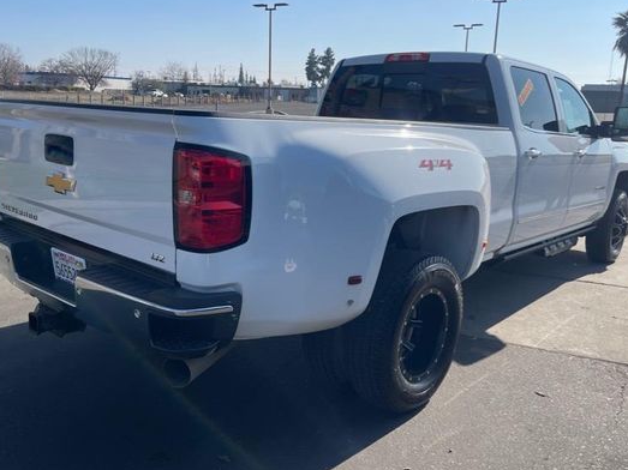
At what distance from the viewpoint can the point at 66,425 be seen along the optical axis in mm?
3187

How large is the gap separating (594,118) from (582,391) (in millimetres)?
3123

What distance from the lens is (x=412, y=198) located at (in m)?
3.09

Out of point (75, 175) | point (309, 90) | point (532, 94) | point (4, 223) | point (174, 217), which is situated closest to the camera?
point (174, 217)

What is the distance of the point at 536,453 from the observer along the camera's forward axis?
3063mm

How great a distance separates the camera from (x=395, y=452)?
3.05 m

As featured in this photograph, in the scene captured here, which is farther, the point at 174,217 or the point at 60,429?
the point at 60,429

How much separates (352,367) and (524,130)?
2.30 metres

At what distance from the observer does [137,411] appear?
3359 mm

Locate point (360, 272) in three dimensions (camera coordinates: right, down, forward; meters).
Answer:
(0.22, 0.17, 2.87)

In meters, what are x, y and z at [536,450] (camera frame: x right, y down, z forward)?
(1.10, 1.06, 3.10)

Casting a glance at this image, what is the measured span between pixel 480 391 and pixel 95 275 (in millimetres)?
2295

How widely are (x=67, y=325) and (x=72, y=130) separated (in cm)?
109

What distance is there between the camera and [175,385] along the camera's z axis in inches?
107

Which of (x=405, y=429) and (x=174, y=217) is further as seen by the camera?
(x=405, y=429)

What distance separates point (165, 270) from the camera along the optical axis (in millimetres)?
2643

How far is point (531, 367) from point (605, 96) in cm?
5820

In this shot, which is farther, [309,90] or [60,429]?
[309,90]

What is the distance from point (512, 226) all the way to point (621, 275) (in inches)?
105

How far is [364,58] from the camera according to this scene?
17.4 feet

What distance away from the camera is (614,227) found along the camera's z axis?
21.9 feet

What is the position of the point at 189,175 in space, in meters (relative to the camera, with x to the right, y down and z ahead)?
(-0.49, -0.23, 2.45)

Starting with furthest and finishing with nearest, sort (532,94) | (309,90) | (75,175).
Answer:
(309,90), (532,94), (75,175)
